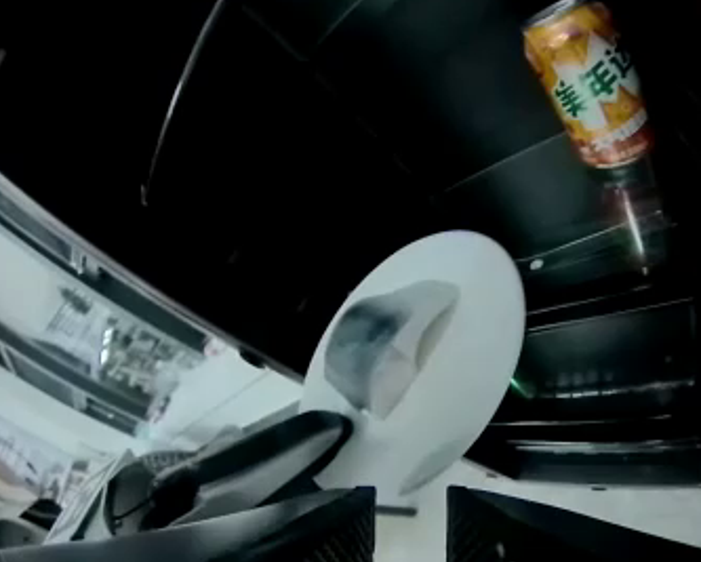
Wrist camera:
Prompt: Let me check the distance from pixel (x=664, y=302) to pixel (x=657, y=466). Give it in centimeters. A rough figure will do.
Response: 25 cm.

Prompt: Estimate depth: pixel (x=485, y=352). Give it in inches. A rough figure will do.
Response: 4 in.

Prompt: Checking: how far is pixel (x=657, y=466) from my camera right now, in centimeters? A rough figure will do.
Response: 27 cm.

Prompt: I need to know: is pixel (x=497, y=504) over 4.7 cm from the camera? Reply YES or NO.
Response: YES.

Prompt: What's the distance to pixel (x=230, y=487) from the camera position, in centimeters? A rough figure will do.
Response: 12 cm.

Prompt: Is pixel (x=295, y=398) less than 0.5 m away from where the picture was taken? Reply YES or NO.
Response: NO.

